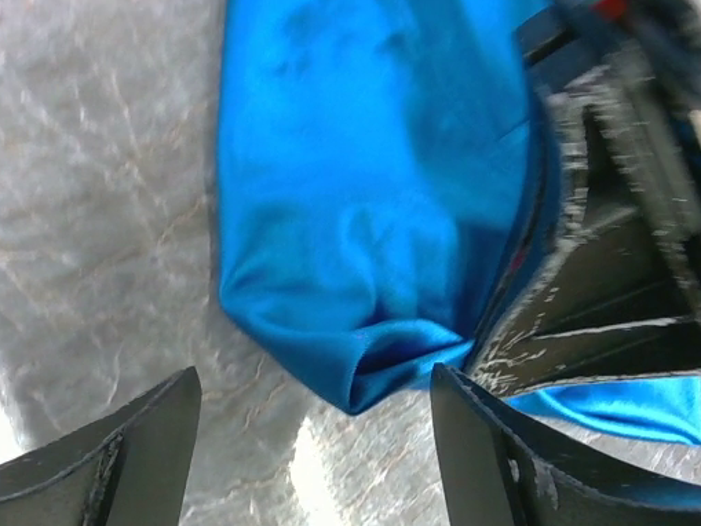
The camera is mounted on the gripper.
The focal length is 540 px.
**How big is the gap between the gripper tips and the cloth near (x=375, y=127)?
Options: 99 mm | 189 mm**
99 mm

